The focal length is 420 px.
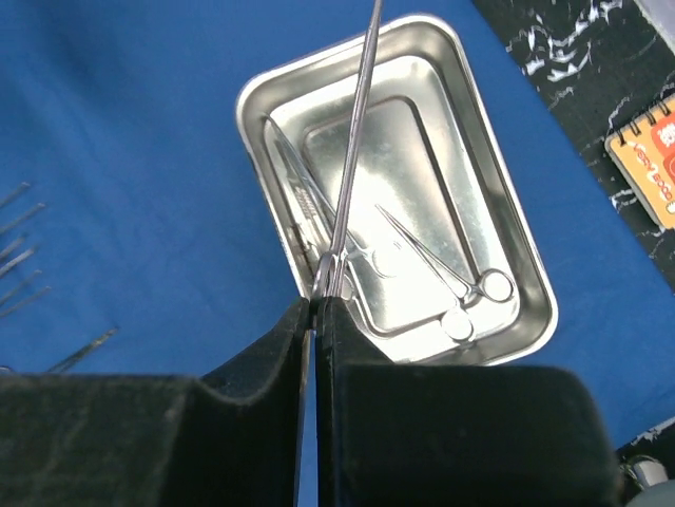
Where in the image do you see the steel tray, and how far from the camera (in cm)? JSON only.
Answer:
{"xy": [527, 285], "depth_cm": 30.5}

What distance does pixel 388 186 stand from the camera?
32.1 cm

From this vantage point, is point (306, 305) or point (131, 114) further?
point (131, 114)

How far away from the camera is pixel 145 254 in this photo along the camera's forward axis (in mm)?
331

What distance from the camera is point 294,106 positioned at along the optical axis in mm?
314

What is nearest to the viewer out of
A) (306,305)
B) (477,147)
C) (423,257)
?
(306,305)

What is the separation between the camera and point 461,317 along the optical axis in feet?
1.05

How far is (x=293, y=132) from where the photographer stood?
0.32 metres

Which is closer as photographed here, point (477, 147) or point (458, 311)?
point (477, 147)

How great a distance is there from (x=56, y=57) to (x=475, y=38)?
0.33m

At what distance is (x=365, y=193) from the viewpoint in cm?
32.2

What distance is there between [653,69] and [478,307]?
22.3 centimetres

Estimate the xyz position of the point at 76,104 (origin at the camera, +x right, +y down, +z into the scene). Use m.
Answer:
(-0.211, -0.123, 0.331)

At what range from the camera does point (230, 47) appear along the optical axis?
32.3 centimetres

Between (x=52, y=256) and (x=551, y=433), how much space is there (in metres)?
0.40

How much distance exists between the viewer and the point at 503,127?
0.31 metres

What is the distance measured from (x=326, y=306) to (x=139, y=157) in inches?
10.65

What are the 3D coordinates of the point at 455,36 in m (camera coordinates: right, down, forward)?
(0.077, -0.145, 0.270)
